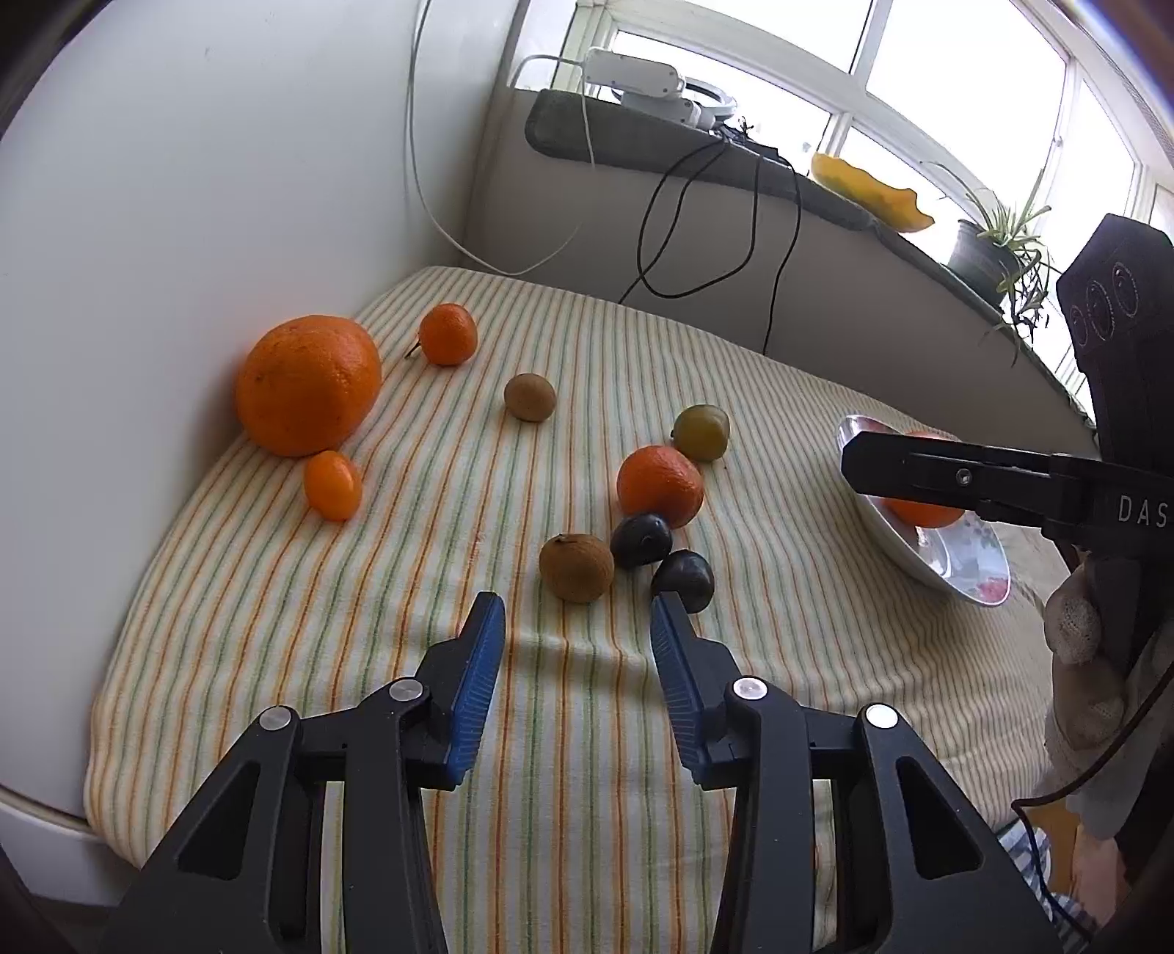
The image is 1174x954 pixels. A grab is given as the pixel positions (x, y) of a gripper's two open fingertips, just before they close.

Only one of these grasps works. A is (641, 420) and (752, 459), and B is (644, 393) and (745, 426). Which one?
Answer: A

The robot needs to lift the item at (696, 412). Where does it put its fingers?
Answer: [[660, 402], [742, 481]]

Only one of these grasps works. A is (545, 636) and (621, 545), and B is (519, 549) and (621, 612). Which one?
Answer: B

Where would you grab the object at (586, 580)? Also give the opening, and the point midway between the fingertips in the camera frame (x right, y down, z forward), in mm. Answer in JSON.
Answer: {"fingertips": [[508, 539], [638, 614]], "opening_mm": 56, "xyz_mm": [-2, 33, 165]}

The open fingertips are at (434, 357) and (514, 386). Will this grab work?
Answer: No

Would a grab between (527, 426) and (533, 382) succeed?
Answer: Yes

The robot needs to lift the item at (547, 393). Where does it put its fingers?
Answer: [[487, 384], [574, 420]]

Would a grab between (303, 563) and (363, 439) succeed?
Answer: No

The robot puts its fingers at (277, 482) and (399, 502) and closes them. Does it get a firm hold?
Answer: Yes

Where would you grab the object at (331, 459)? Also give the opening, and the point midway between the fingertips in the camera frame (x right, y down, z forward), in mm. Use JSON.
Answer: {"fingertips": [[282, 506], [386, 481]], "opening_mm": 46, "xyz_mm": [-98, 3, 163]}

